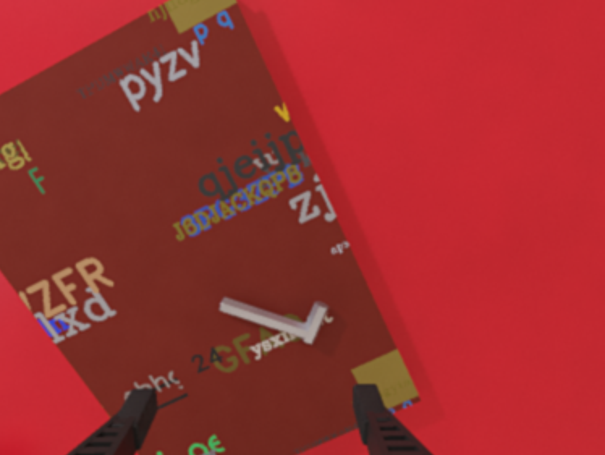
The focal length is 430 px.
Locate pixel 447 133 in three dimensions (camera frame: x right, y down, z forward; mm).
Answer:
(62, -39, 189)

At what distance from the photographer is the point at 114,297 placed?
0.184 meters

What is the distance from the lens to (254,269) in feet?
0.610

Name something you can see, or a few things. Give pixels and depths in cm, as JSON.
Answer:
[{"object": "book", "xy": [169, 230], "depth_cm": 18.0}, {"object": "hex key", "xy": [279, 321], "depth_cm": 18.6}]

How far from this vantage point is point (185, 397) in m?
0.197

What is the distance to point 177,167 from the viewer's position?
0.174 metres

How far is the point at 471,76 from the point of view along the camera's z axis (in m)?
0.185

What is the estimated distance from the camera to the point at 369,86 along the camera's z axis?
182 millimetres

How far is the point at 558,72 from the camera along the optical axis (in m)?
0.187

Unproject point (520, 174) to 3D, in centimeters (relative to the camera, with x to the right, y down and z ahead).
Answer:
(9.7, -2.3, 19.5)

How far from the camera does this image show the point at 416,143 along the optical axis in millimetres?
189
